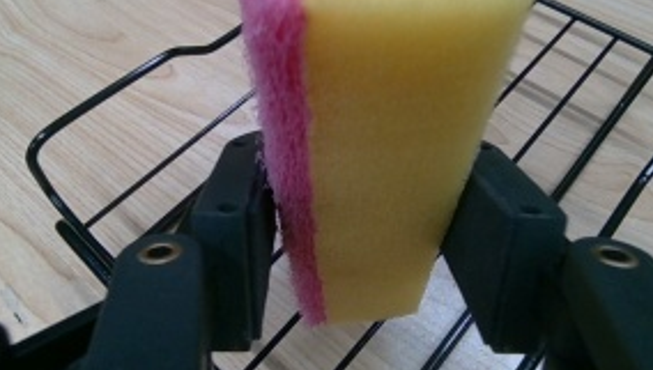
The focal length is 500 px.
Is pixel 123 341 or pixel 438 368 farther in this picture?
pixel 438 368

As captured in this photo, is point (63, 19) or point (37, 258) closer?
point (37, 258)

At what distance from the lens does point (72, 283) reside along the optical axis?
18.6cm

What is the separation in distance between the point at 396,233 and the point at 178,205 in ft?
0.455

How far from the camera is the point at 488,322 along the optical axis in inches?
3.17

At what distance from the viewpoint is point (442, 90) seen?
1.92 inches

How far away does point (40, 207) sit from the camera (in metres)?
0.203

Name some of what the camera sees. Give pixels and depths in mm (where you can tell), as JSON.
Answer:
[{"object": "sponge", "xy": [382, 97], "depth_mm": 49}, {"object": "black wire rack", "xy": [624, 42]}]

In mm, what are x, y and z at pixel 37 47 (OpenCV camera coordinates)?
(-151, -72, 253)

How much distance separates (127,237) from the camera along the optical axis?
7.65 inches

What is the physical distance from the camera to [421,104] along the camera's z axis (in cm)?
5.0

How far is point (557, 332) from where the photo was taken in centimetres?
7.2

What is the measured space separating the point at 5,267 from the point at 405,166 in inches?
7.40

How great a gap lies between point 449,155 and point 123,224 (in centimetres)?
16.8

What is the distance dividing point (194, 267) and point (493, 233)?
0.144ft

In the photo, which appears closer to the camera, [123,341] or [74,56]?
[123,341]

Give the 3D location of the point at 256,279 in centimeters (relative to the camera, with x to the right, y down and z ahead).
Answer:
(-1.1, 1.4, 7.8)

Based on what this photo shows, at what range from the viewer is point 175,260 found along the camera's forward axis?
0.068 metres
